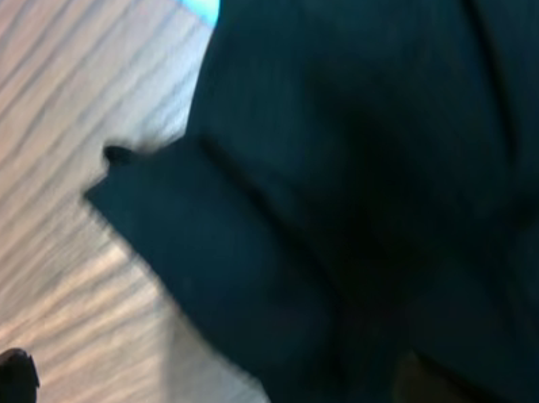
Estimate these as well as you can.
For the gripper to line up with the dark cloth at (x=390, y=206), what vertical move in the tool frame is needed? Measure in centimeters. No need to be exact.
2 cm up.

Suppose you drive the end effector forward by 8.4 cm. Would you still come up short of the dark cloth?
Nope.

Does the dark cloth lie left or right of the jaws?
Right.

